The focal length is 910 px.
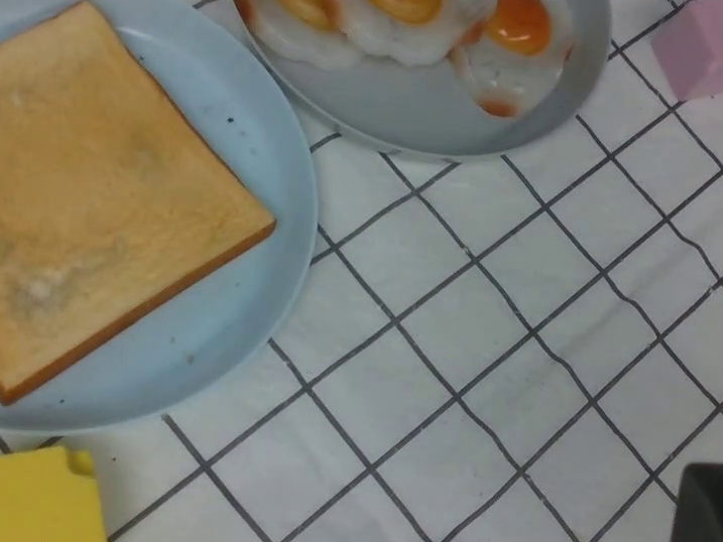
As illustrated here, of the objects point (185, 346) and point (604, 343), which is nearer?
point (185, 346)

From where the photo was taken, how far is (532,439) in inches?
14.95

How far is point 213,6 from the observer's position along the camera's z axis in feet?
1.355

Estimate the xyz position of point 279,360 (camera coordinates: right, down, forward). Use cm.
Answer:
(-3.3, 3.6, 36.3)

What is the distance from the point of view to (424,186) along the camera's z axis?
0.414 m

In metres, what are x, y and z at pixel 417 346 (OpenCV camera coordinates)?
(0.024, 0.032, 0.382)

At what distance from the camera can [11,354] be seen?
308 millimetres

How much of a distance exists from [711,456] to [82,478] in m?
0.265

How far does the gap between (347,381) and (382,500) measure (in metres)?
0.050

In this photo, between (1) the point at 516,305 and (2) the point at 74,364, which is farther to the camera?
(1) the point at 516,305

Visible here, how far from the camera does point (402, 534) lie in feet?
1.143

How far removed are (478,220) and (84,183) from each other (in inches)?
6.82

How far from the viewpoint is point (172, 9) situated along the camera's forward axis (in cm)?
38.3

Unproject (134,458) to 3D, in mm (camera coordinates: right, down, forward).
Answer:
(-82, 68, 331)

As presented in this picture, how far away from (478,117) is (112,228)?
18.2cm

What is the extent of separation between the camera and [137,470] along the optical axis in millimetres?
330

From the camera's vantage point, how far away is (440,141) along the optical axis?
0.422 m

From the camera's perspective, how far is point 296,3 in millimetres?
409

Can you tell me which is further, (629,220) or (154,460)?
(629,220)

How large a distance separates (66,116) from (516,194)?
0.201m

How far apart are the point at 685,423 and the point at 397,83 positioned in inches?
7.96
